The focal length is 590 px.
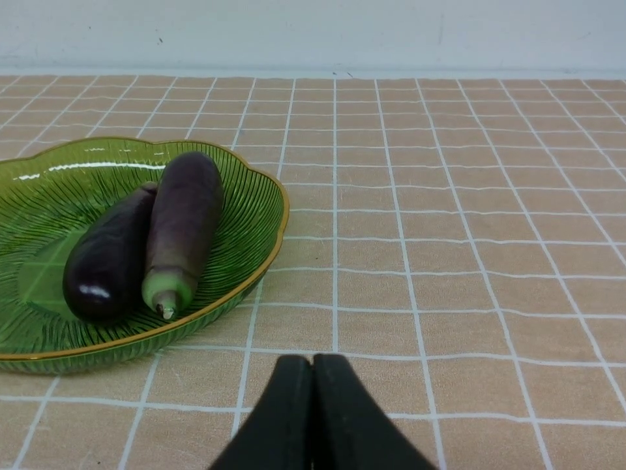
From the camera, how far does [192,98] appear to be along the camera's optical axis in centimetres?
67.4

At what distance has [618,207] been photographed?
0.474 meters

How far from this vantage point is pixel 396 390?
1.021 ft

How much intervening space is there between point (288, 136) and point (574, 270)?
0.300 metres

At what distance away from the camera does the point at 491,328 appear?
0.354 metres

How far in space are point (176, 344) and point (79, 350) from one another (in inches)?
2.52

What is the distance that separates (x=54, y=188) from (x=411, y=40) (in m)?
0.475

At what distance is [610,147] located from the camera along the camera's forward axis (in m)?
0.568

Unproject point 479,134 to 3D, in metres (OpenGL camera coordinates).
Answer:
(0.165, 0.099, -0.596)

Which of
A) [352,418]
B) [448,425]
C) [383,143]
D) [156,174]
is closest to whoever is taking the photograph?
[352,418]

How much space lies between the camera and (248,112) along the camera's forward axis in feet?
2.104

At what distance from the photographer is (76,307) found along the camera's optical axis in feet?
1.077

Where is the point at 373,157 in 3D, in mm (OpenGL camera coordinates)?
(56, 72, -551)

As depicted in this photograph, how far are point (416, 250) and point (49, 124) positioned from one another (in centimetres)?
41.1

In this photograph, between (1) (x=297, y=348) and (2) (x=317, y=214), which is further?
(2) (x=317, y=214)

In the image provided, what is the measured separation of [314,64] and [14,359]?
22.51 inches

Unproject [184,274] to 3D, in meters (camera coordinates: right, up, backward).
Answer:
(-0.075, -0.023, -0.342)

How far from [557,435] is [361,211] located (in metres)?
0.227

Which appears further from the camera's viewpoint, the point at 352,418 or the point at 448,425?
the point at 448,425

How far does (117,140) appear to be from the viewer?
1.536ft

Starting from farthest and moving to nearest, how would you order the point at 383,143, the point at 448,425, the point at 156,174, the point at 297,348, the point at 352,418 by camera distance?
1. the point at 383,143
2. the point at 156,174
3. the point at 297,348
4. the point at 448,425
5. the point at 352,418

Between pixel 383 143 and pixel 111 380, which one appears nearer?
pixel 111 380

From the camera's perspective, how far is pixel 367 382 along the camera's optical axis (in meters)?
0.315
